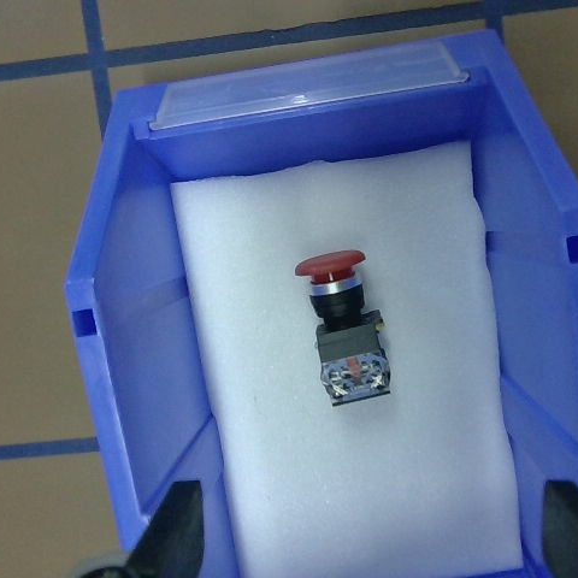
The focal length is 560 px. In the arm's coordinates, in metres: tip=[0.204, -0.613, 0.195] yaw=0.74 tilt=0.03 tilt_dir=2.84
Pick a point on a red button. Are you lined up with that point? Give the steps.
Red button: at (329, 267)
Spot straight below the gripper: (364, 378)
Offset right in the image ≈ -0.017 m
Offset up in the image ≈ 0.059 m
Image right, in the arm's axes = (cos(yaw), sin(yaw)) = (cos(0.74), sin(0.74)) = (0.738, 0.674)
Image up, in the arm's axes = (-sin(yaw), cos(yaw)) = (-0.674, 0.738)
Move = offset right × image right + offset up × image up = -0.017 × (0.738, 0.674) + 0.059 × (-0.674, 0.738) = (-0.052, 0.032) m
New position = tip + move = (0.204, -0.613) + (-0.052, 0.032) = (0.152, -0.581) m
Length of the move = √((-0.052)² + 0.032²) = 0.061 m
Lined up (within 0.02 m)? 0.061 ≥ 0.02, so no
